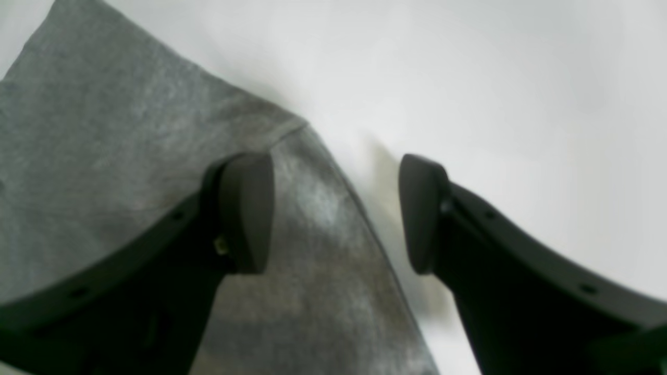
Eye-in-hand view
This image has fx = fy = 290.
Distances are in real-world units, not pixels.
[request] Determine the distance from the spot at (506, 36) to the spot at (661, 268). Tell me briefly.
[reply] That's roughly 14.5 centimetres.
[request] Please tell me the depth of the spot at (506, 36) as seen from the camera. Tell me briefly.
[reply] It's roughly 16.5 centimetres from the lens.
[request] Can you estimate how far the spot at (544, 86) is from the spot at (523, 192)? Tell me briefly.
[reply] roughly 6.1 centimetres
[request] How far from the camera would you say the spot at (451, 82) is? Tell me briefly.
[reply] 16.5 centimetres from the camera.
